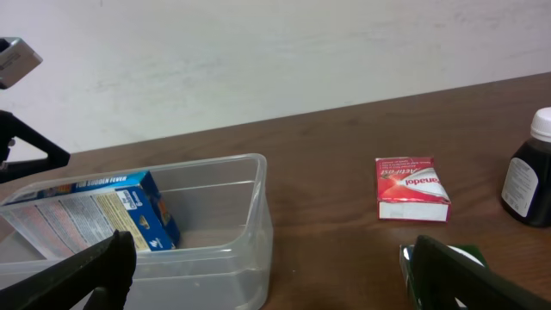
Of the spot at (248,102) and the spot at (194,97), the spot at (248,102) is lower.
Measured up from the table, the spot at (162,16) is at 24 centimetres.
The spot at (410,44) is 11 centimetres above the table.
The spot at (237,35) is 18 centimetres above the table.
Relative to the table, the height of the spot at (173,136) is 0 centimetres.
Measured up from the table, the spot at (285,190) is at 0 centimetres.
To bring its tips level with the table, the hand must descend 17 centimetres.
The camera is 25 centimetres above the table.
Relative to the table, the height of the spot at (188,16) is 24 centimetres.
